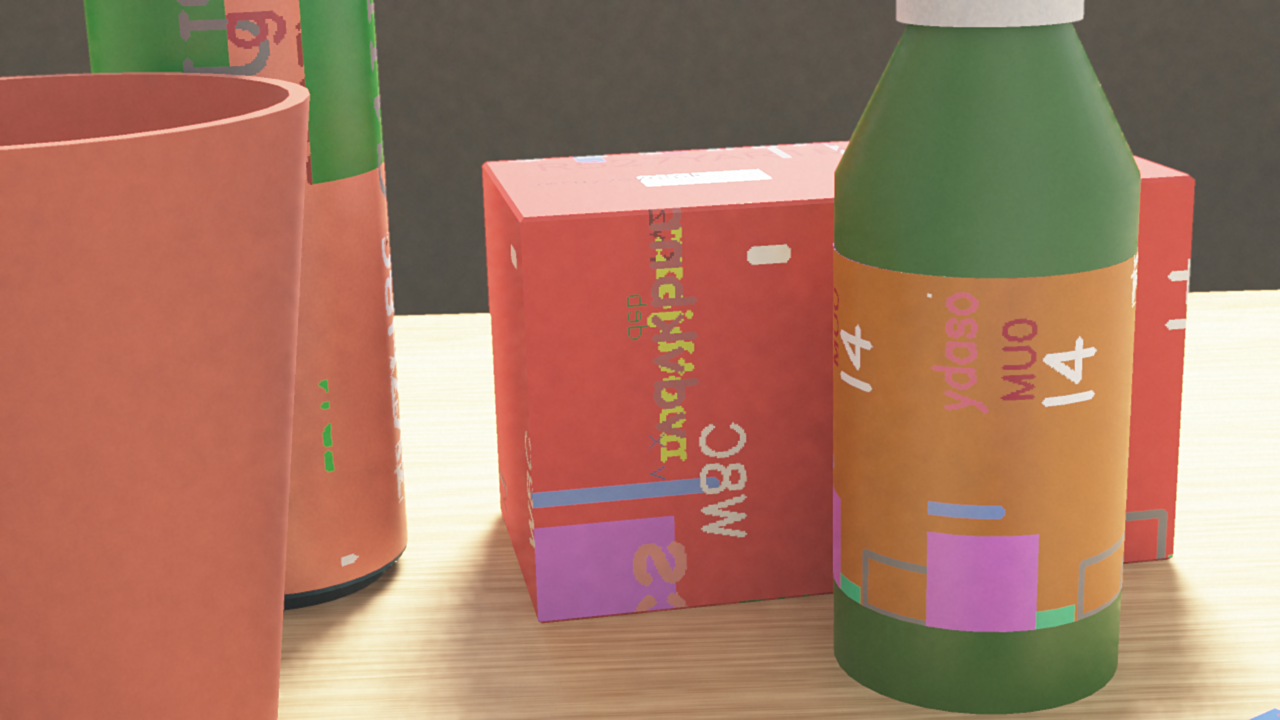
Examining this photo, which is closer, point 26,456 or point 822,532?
point 26,456

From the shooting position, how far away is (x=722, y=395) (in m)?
0.338

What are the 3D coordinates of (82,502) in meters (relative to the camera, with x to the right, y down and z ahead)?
(-0.078, 0.020, 0.255)

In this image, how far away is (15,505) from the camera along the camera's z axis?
25.3 centimetres

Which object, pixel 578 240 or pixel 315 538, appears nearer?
pixel 578 240

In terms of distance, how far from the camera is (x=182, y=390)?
0.848 ft

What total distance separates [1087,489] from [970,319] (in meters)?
0.036

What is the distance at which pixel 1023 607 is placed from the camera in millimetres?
298

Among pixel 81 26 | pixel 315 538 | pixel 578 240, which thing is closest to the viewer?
pixel 578 240

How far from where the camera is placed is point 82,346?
24.7 centimetres

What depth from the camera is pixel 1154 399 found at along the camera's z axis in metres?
0.355

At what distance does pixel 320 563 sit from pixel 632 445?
65mm

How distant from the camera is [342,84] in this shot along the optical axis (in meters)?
0.334

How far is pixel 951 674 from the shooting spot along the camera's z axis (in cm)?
30.3

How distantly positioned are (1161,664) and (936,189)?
99mm

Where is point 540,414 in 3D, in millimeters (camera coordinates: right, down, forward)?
(-18, 10, 332)

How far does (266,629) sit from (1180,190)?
0.187 m

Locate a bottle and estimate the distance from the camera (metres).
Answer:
(983, 365), 0.287 metres
